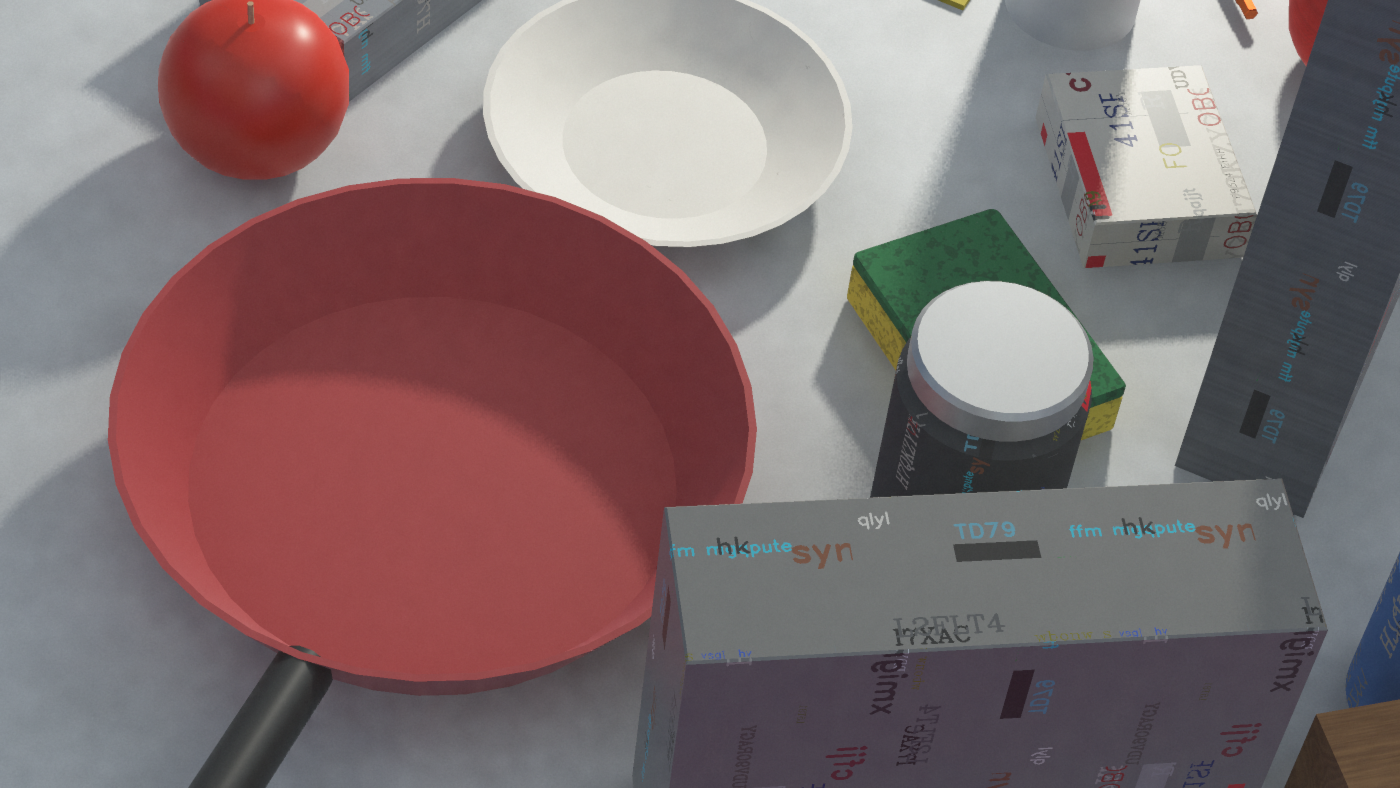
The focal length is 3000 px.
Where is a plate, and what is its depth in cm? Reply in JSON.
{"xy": [669, 115], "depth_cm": 127.9}
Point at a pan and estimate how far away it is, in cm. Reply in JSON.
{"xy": [421, 440], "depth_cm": 115.7}
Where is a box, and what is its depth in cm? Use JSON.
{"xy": [1144, 166], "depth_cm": 124.9}
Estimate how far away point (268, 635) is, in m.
1.073
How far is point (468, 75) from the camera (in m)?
1.290
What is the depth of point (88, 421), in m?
1.155
